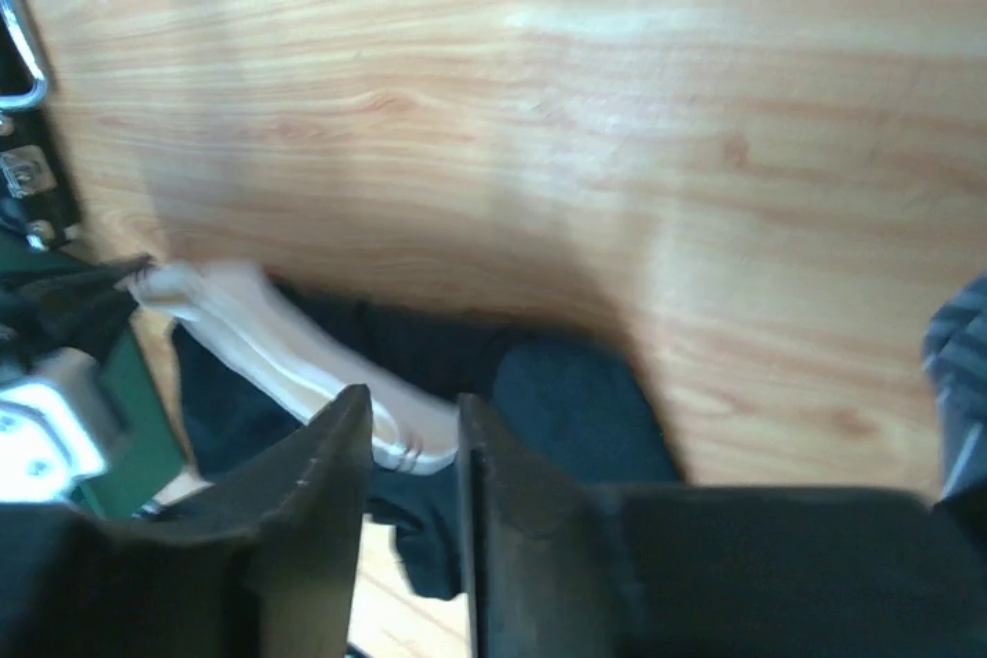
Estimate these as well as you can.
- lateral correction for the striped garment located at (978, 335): right
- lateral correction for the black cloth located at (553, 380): right
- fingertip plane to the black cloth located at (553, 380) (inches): 1.7
